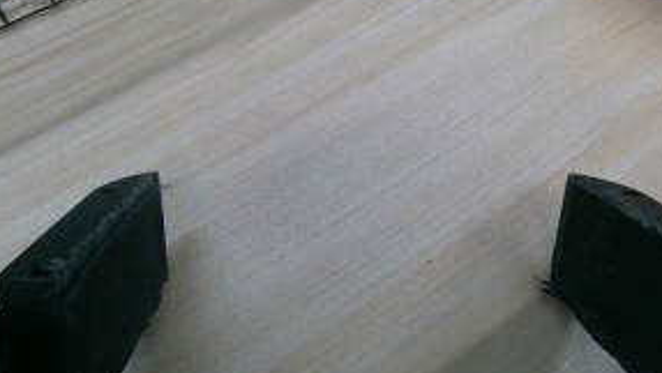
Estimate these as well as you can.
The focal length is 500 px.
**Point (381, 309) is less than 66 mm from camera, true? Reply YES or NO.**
NO.

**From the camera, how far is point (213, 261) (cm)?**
10.9 cm.

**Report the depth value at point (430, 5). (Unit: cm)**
14.3 cm.

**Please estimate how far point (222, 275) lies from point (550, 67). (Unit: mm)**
100 mm.

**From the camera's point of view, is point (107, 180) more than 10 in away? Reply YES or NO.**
NO.

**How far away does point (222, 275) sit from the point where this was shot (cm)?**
10.8 cm.

